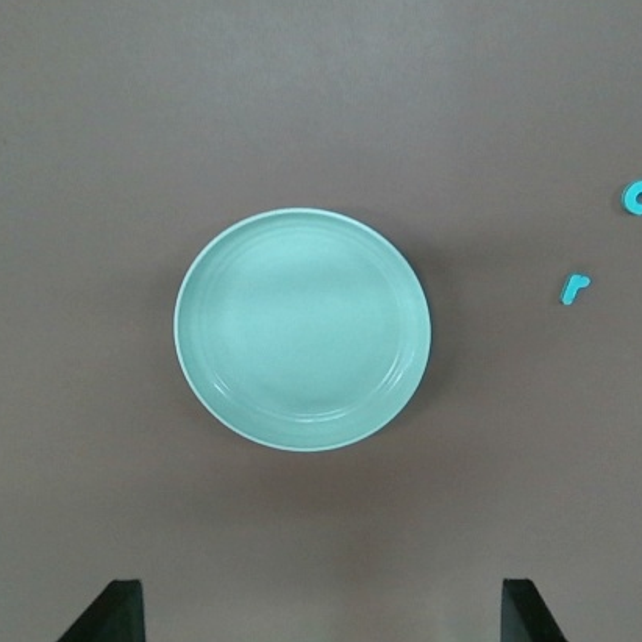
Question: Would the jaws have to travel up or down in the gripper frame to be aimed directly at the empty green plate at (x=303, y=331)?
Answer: It's up in the gripper's frame.

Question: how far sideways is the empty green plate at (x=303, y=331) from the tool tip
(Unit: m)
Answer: From here, 0.038 m left.

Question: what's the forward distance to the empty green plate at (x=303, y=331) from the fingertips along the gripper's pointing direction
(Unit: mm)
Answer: 330 mm from the fingertips.

